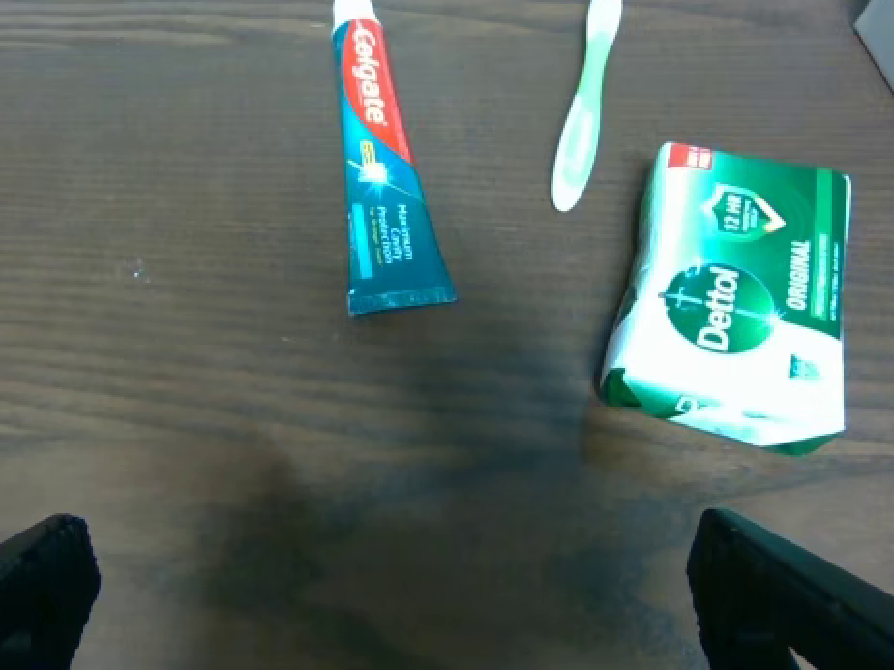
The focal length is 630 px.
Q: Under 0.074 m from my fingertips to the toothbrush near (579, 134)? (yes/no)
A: No.
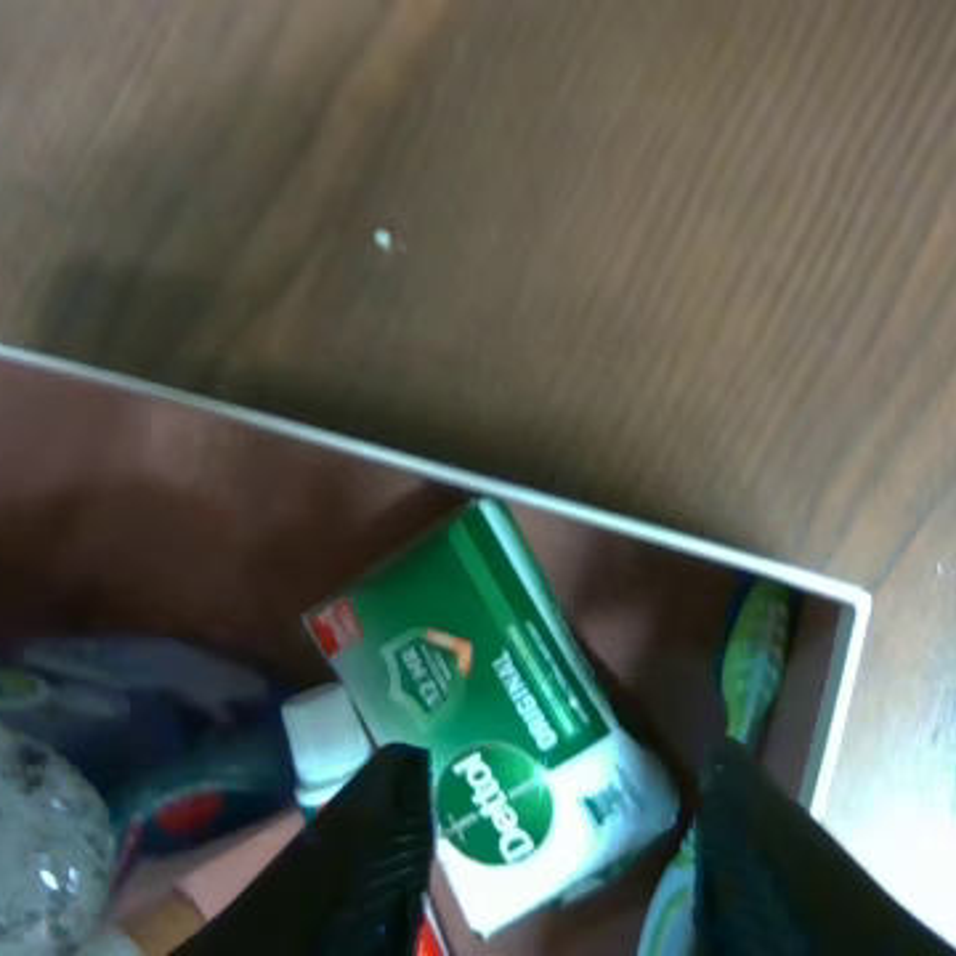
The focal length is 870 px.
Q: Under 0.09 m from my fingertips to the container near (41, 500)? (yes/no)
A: No.
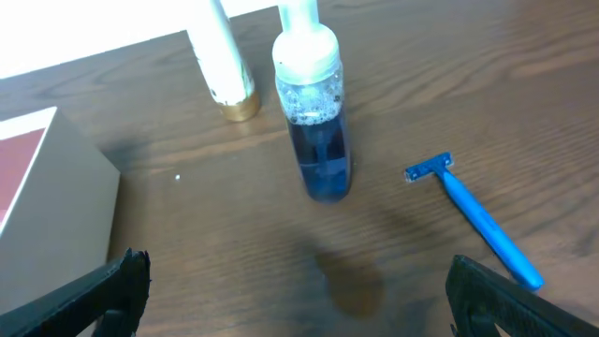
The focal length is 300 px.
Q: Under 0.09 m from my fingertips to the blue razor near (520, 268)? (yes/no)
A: No.
